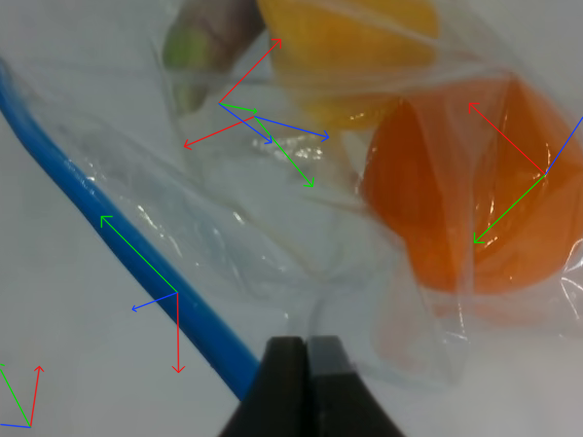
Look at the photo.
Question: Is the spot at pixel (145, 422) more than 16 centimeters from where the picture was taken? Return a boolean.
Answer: True

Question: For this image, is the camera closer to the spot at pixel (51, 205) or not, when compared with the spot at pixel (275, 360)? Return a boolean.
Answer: False

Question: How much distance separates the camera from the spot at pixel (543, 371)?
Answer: I'd estimate 22.9 centimeters.

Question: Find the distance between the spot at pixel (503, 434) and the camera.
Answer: Around 22.9 centimeters.

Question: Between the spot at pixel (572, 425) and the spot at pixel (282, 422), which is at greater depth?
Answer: The spot at pixel (572, 425) sits farther back.

